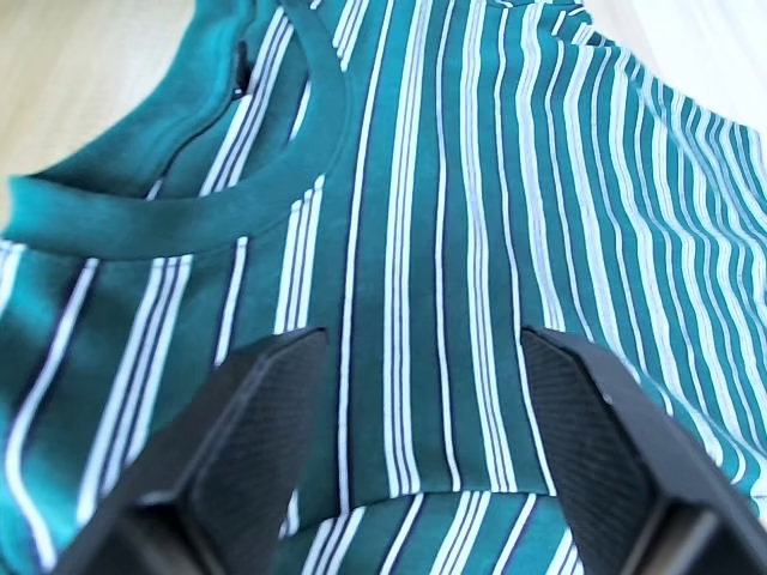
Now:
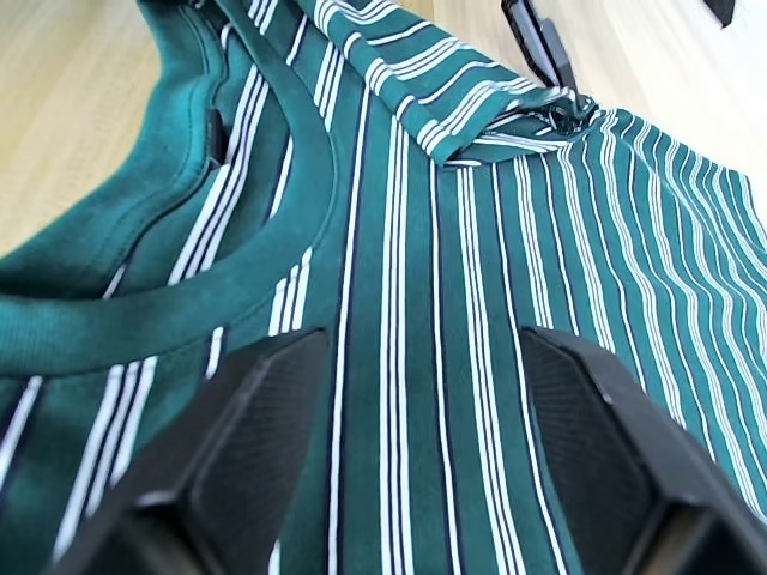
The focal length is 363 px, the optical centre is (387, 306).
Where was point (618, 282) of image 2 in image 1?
[616, 224]
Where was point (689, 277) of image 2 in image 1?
[687, 224]
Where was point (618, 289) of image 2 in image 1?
[615, 231]
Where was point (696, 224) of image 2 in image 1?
[699, 175]
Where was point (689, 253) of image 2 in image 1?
[690, 201]
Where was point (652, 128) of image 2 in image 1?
[654, 79]
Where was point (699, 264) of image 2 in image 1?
[698, 212]
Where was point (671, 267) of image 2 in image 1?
[670, 214]
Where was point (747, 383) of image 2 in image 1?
[736, 323]
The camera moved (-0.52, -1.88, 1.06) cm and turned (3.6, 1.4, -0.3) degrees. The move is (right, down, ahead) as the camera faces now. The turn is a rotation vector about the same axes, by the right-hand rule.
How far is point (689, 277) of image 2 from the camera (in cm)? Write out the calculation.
In image 1: (687, 224)
Lens distortion: small
Corrected for the turn = (687, 224) rotated by (-3.6, -1.4, 0.3) degrees = (669, 251)
Parallax in y = 251 - 277 = -26 px
Pixels from centre = 251 - 306 = -55 px
Depth = (focal length * move down - pixels from centre * move ahead) / parallax = (363 * (-1.88) - (-55) * 1.06) / (-26) = (-682.44 - (-58.3)) / (-26) = -624.14 / (-26) = 24.0 cm
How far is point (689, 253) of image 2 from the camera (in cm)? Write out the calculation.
In image 1: (690, 201)
Lens distortion: small
Corrected for the turn = (690, 201) rotated by (-3.6, -1.4, 0.3) degrees = (671, 229)
Parallax in y = 229 - 253 = -24 px
Pixels from centre = 229 - 306 = -77 px
Depth = (focal length * move down - pixels from centre * move ahead) / parallax = (363 * (-1.88) - (-77) * 1.06) / (-24) = (-682.44 - (-81.62)) / (-24) = -600.82 / (-24) = 25.0 cm
